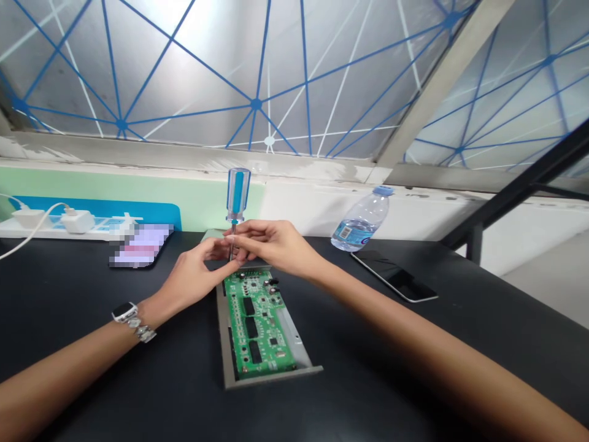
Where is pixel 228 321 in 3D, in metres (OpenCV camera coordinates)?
(-0.082, 0.167, 0.232)

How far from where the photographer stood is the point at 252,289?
307mm

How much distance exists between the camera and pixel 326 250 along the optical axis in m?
0.52

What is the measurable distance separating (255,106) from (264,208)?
27.0cm

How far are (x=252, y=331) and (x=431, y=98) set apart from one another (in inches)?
24.65

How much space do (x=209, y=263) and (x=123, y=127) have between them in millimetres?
394

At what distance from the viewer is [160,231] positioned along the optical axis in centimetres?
37.4

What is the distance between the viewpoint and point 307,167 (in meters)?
0.48

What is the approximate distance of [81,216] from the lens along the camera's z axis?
0.27 meters

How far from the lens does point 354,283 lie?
0.24m

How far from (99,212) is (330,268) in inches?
19.19

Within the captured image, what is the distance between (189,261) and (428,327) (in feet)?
0.88

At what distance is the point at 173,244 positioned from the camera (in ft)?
1.24

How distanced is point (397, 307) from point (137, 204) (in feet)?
1.57

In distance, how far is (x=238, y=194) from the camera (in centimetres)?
20.0

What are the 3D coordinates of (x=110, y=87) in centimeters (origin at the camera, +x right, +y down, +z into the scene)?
(-31.6, -31.4, 26.3)

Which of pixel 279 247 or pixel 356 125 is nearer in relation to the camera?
pixel 279 247

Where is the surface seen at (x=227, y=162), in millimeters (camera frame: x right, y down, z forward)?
(-150, -178, 416)

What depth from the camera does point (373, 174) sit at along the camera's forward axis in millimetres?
560
